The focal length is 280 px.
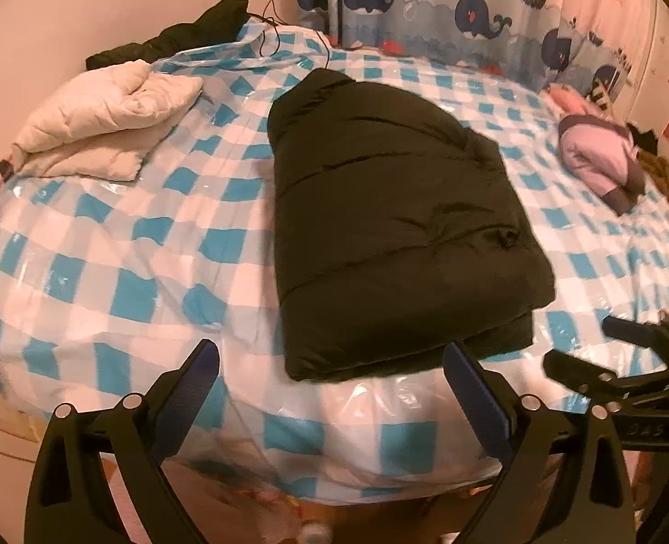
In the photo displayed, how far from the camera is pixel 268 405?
8.42 inches

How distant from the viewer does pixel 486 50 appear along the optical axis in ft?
2.62

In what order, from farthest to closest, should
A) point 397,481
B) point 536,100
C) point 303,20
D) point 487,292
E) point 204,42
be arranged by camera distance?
1. point 303,20
2. point 536,100
3. point 204,42
4. point 397,481
5. point 487,292

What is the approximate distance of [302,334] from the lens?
19.9cm

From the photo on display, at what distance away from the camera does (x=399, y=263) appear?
0.621 feet

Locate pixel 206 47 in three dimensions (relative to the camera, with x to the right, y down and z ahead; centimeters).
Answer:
(-30.2, -52.9, 46.3)

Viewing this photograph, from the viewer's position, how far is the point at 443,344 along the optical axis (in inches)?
7.62

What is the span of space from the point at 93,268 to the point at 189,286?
141 mm

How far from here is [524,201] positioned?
43.4 centimetres

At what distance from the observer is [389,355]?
0.19 metres

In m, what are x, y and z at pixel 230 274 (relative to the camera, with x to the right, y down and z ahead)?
(-0.121, 0.003, 0.315)

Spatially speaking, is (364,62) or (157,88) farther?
(364,62)

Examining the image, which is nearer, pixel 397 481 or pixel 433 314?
pixel 433 314

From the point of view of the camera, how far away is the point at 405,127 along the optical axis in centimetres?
26.1

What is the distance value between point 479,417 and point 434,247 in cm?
13.3

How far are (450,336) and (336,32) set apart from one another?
3.773ft

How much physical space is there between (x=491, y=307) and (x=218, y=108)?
1.994ft

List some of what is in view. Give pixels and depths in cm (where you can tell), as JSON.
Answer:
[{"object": "cable", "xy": [275, 22]}, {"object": "blue-and-white checked bed", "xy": [115, 258], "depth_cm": 27.0}, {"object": "black puffer jacket", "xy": [391, 220], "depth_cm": 20.3}, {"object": "folded cream quilted garment", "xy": [105, 119], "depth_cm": 24.8}]
